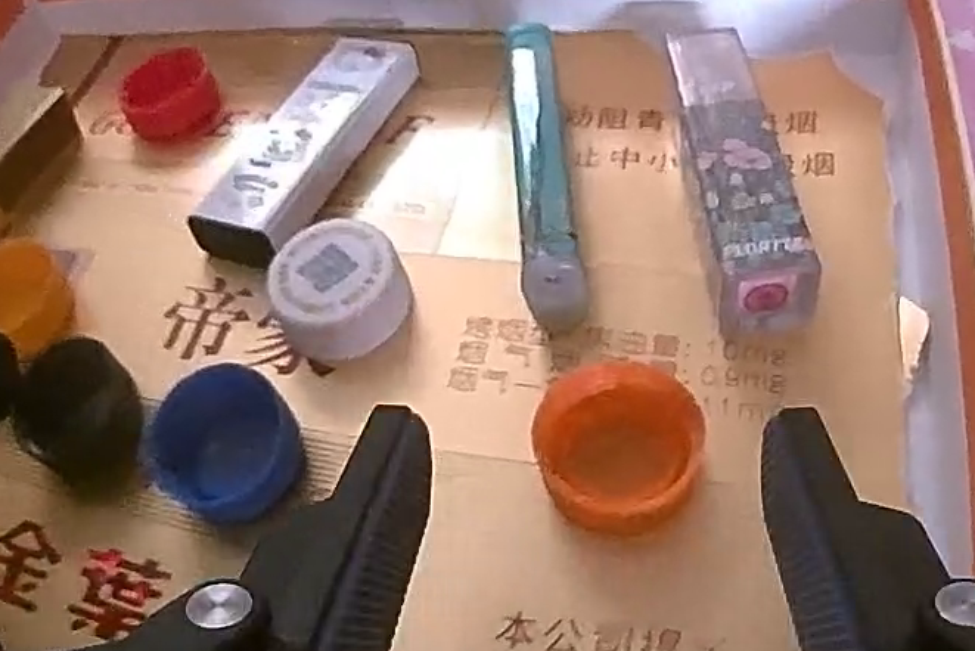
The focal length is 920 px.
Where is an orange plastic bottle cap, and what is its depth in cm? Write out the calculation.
Pixel: (615, 431)
Edge pixels: (534, 448), (702, 448)
Apparent size = 702 - 534 = 168 px
Physical size ≈ 3.0 cm
Depth = focal length * physical size / apparent size = 920 * 3.0 / 168 = 16.4 cm
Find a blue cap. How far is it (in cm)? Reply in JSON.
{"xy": [221, 437], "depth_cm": 16.6}
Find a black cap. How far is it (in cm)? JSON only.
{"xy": [74, 411], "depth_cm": 16.4}
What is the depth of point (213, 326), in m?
0.193
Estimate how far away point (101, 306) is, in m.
0.200
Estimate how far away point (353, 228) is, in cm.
19.2
